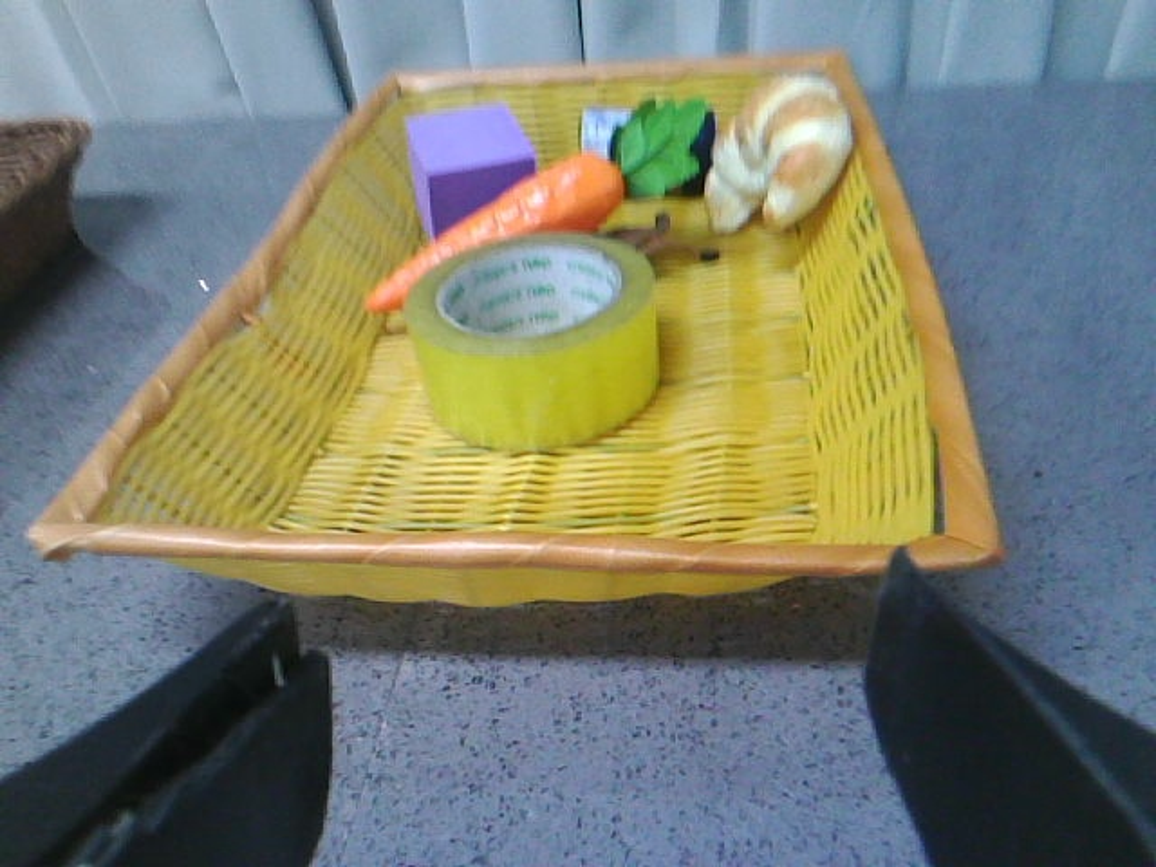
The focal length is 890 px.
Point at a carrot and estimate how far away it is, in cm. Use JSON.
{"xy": [571, 197], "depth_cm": 43.9}
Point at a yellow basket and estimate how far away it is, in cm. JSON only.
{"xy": [282, 459], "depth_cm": 36.9}
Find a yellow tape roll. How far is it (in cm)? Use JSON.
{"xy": [575, 335], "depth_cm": 35.5}
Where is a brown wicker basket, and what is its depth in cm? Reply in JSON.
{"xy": [42, 152], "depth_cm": 52.8}
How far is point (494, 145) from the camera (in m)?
0.480
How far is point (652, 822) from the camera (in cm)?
26.6
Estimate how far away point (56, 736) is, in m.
0.307
